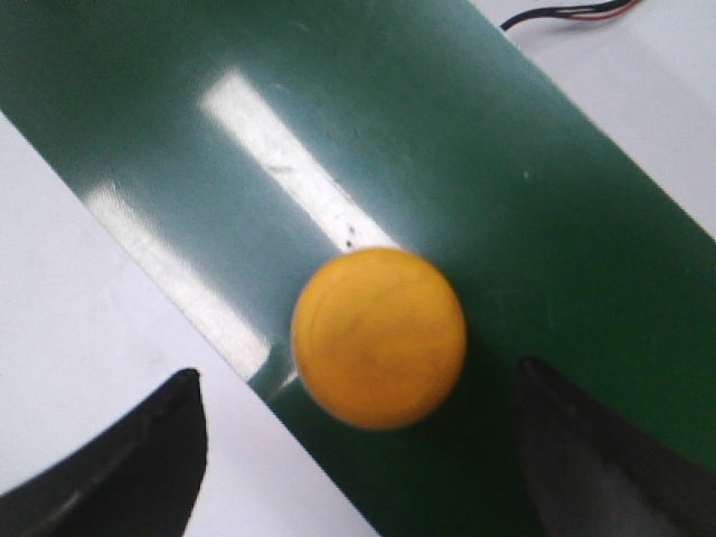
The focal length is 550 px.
(1) Is the surface at [226, 478] farther from the camera than the surface at [640, 365]?
Solution: yes
(2) Is the surface at [45, 340] farther from the camera than the surface at [544, 443]?
Solution: yes
(3) From where this photo was taken, how far away is the surface at [457, 119]?
Solution: 19.1 cm
